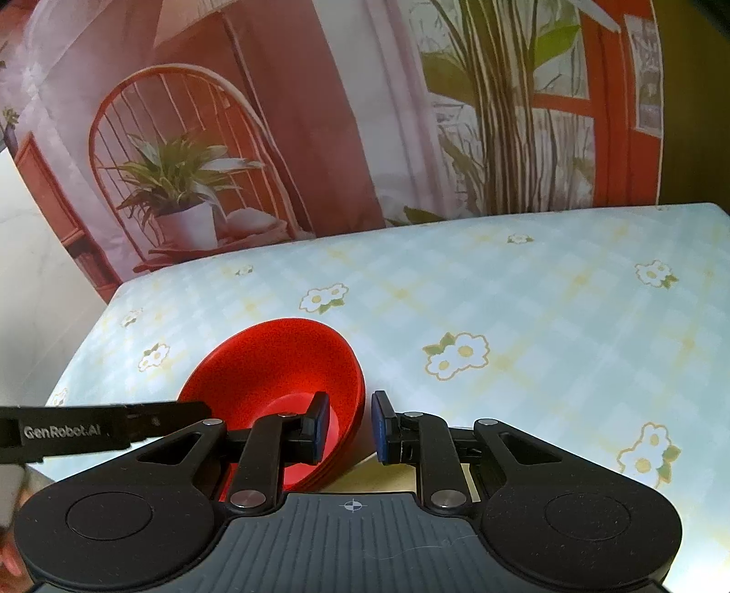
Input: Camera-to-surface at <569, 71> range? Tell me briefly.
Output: About 23.4 cm.
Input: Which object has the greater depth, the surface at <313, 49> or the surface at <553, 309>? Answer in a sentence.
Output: That's the surface at <313, 49>.
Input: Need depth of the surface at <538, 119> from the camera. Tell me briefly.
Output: Estimated at 28.9 cm.
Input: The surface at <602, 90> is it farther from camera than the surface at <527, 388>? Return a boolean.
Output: true
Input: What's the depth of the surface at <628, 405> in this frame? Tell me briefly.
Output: Approximately 15.3 cm.
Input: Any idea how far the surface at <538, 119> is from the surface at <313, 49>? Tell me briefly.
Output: Looks like 26.3 cm.
